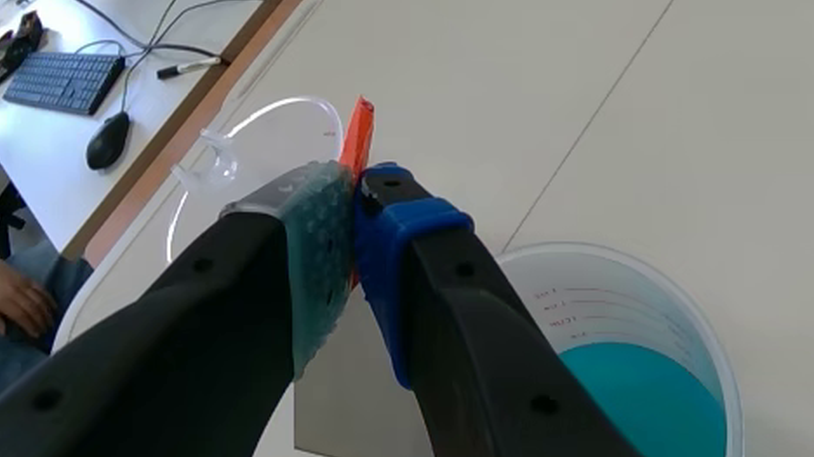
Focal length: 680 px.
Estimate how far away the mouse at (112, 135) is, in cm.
100.4
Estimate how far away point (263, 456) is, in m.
0.32
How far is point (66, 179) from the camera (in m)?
1.05
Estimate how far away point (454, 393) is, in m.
0.08
